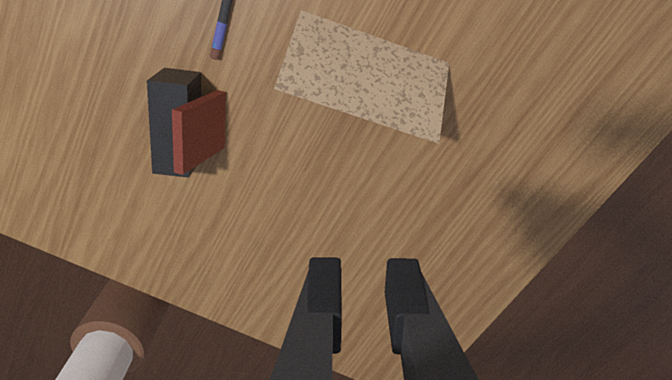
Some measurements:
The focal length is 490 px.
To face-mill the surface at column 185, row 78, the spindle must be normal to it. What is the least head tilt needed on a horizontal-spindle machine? approx. 0°
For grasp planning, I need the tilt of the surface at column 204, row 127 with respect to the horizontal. approx. 72°
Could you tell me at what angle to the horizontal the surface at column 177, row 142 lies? approx. 17°
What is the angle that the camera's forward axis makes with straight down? approx. 27°
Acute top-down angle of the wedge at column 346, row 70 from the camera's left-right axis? approx. 19°
